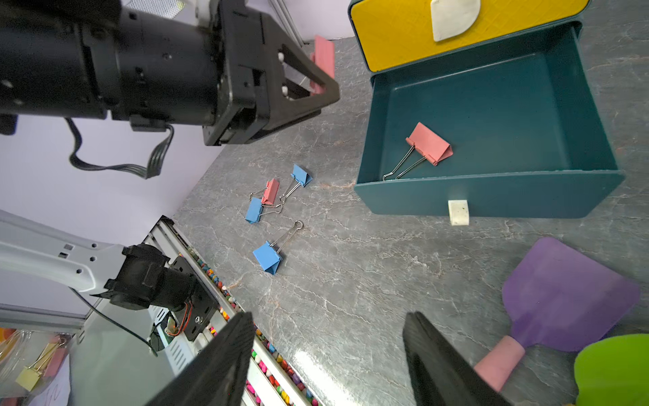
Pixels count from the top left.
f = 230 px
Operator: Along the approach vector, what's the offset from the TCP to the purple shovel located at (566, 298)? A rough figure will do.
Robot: 9 centimetres
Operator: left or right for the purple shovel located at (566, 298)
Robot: Right
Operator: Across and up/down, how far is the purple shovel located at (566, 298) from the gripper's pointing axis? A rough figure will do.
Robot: Right by 22 centimetres, then down by 8 centimetres
